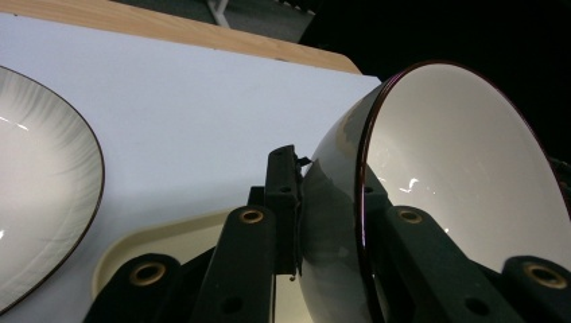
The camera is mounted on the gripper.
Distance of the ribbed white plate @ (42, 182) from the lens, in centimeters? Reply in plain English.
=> Along the camera's viewing axis, the ribbed white plate @ (42, 182) is 18.4 cm out.
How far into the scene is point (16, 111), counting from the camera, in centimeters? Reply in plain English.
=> The estimated depth of point (16, 111) from the camera is 19.6 cm.
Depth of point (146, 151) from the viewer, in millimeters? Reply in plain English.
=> The depth of point (146, 151) is 246 mm.
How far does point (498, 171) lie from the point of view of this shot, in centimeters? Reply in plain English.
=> Point (498, 171) appears at a camera distance of 17.1 cm.
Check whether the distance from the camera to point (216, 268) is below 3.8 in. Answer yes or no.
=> yes
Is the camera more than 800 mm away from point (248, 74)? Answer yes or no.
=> no
